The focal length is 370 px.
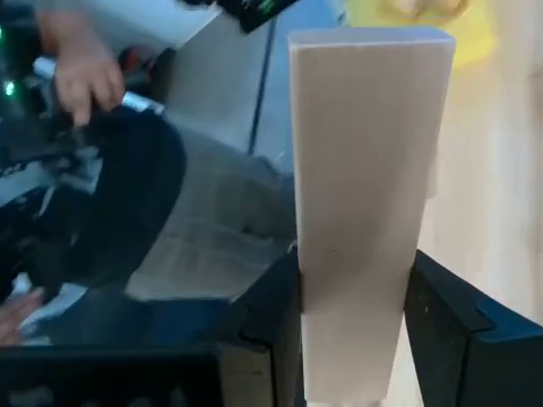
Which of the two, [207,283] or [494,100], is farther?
[207,283]

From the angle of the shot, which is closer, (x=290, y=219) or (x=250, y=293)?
(x=250, y=293)

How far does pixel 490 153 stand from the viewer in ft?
0.979

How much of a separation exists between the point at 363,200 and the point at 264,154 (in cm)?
203.4

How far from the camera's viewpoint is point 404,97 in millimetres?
65

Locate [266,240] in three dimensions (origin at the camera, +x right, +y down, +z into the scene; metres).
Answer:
(-0.009, 0.083, 0.840)

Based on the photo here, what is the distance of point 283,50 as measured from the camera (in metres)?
2.238

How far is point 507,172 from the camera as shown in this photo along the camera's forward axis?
0.931ft

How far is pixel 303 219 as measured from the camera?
0.082 m

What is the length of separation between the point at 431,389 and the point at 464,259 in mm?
256

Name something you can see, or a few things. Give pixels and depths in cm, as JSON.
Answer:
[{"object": "plain light wood bar", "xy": [369, 193], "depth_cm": 7.8}]

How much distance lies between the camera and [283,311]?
74 millimetres

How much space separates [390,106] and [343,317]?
0.190 feet

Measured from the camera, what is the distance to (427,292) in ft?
0.254

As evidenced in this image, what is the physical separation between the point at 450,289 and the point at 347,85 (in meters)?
0.048

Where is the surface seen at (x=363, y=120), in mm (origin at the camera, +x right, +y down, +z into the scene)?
(18, -16, 68)

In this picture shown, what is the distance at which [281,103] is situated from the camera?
210.1 cm

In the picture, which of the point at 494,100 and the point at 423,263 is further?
the point at 494,100
